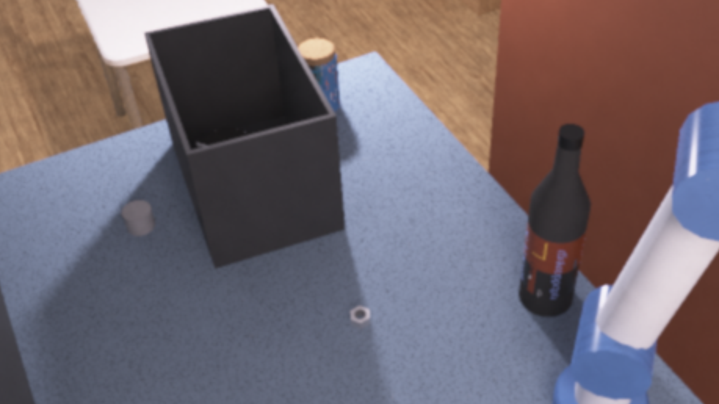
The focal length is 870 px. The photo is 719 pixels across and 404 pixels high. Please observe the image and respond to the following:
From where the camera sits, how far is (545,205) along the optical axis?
1.053 m

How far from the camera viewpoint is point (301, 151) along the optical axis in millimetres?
1184

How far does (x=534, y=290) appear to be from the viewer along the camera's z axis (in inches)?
45.40

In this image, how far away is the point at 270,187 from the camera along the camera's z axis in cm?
120.8

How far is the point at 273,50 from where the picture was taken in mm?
1418

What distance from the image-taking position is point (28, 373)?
3.818ft

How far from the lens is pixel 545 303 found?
116.0 cm

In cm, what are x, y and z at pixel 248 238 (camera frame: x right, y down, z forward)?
(-15.8, 5.2, 125.9)

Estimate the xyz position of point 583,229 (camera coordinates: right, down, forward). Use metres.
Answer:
(0.281, 0.035, 1.075)

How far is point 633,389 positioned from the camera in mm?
943

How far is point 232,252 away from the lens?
1.267m

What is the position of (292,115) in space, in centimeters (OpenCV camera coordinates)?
(-11.0, -14.3, 144.3)
